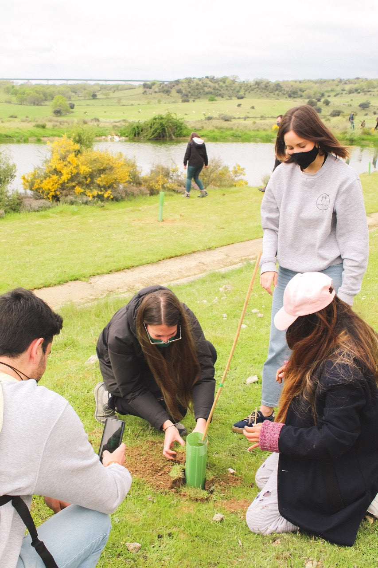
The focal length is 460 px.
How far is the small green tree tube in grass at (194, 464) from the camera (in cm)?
261.1
